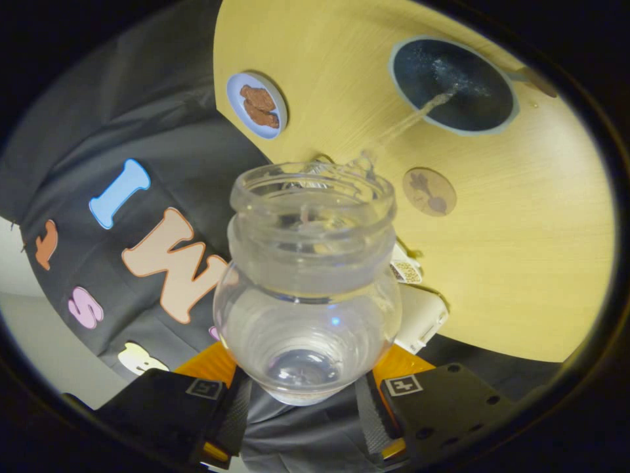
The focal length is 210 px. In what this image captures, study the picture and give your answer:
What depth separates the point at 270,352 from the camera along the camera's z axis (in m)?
0.076

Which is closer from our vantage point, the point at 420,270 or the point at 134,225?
the point at 420,270

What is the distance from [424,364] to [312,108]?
1.292ft

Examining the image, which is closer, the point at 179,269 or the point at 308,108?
the point at 308,108

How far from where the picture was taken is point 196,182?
0.638m

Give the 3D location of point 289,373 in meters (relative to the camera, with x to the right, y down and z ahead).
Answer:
(-0.010, 0.066, 0.073)

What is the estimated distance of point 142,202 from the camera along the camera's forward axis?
579 mm

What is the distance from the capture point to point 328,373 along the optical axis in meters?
0.073

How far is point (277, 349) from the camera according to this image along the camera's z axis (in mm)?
76

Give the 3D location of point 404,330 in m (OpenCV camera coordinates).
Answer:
(0.187, 0.219, 0.376)

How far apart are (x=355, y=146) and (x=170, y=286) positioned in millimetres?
734

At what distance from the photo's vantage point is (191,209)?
638 millimetres

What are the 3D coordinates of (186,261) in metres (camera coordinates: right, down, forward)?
(-0.433, 0.091, 0.628)

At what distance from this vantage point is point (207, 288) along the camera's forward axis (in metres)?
0.648

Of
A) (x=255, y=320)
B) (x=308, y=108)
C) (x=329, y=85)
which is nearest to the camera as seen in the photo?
(x=255, y=320)

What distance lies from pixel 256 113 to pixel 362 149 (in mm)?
265

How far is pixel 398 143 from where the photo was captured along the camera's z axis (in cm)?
25.1

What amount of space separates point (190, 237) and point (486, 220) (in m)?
0.768

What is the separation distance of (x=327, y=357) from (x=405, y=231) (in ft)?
1.178

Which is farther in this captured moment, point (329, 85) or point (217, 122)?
point (217, 122)

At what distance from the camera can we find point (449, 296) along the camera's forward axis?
1.346ft

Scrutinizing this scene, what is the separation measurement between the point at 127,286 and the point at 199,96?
34.74 inches

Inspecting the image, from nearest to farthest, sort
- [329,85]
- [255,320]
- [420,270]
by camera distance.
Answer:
[255,320], [329,85], [420,270]
